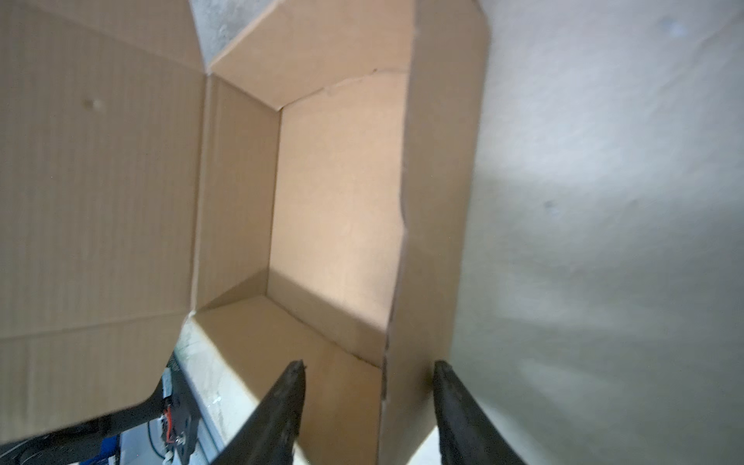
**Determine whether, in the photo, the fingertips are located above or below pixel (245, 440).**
above

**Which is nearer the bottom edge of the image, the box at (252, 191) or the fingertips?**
the fingertips

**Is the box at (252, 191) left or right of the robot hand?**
left

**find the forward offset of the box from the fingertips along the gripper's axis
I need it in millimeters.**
121

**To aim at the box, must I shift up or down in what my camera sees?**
up

